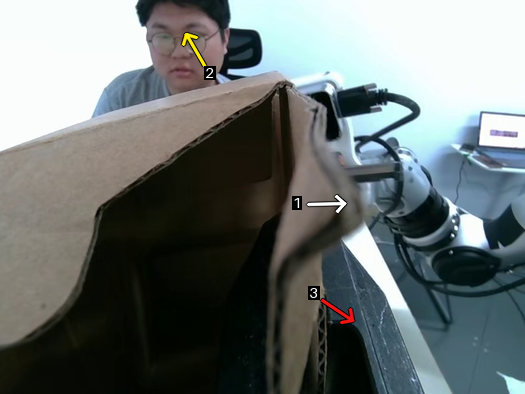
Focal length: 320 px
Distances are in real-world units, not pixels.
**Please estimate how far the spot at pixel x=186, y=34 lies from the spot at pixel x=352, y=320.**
about 83.1cm

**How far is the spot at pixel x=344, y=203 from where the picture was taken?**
about 6.0cm

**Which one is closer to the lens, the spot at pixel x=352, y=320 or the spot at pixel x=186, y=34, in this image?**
the spot at pixel x=352, y=320

